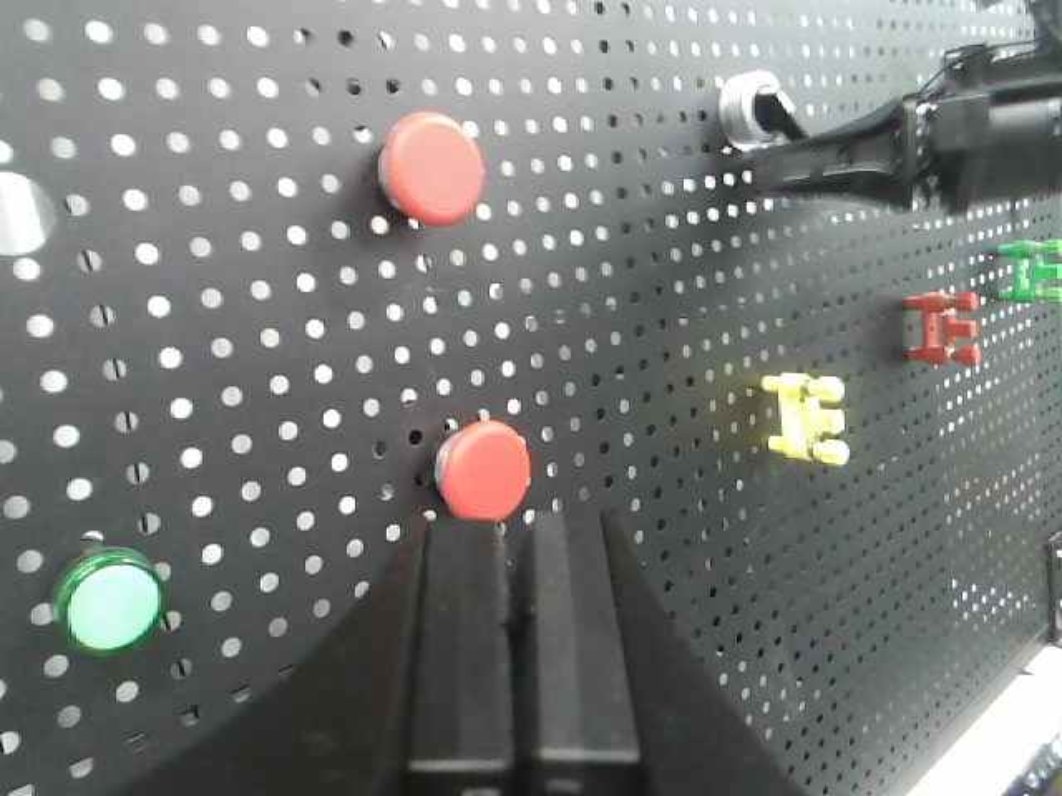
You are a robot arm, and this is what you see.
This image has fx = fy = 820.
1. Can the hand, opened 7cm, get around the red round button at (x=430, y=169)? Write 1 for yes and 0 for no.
1
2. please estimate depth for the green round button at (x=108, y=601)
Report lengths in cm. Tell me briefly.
Approximately 23cm.
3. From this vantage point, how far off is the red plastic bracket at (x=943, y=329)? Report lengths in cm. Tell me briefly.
It's 53cm away.
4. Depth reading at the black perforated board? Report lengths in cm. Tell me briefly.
The depth is 27cm.
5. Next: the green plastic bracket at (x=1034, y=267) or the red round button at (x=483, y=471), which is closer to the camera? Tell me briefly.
The red round button.
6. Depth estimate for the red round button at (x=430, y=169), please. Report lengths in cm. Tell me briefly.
28cm from the camera.
